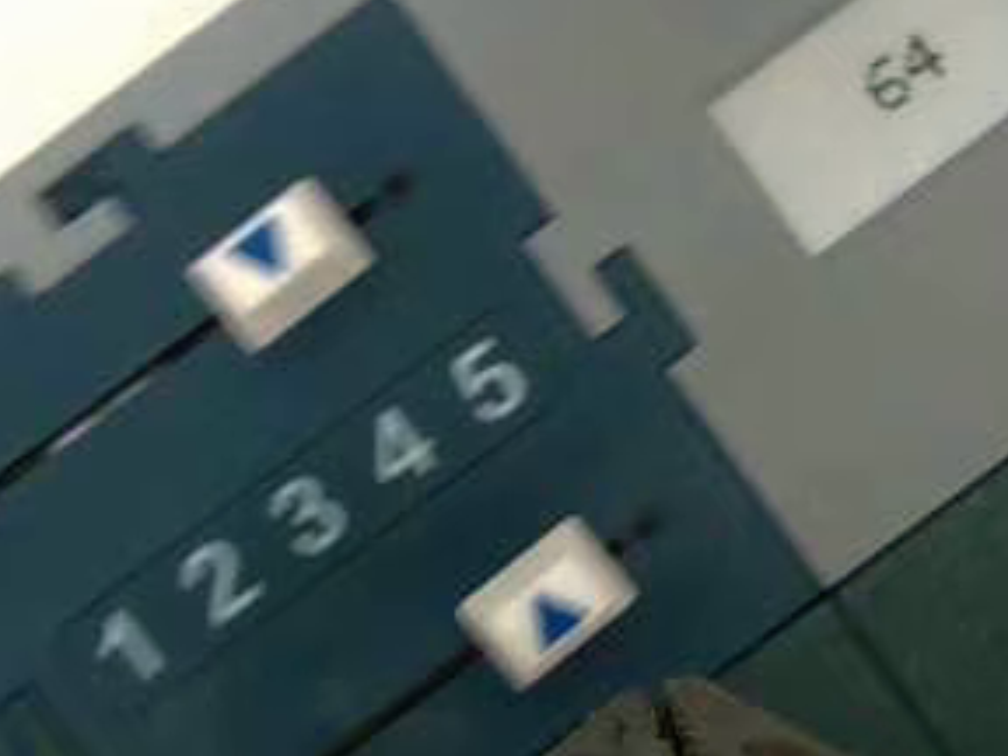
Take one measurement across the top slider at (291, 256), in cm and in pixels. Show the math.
True size ≈ 2.0 cm
Edge pixels: (217, 314), (344, 215)
Size in pixels = sqrt((344 - 217)^2 + (314 - 215)^2) = 161 px
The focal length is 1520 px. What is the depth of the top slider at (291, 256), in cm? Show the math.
Distance = focal length * true size / size in pixels = 1520 * 2.0 / 161 = 18.9 cm
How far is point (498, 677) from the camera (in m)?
0.207
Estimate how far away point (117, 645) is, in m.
0.206
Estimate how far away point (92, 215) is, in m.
0.203
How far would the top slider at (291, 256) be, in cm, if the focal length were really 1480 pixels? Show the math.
Distance = focal length * true size / size in pixels = 1480 * 2.0 / 161 = 18.4 cm
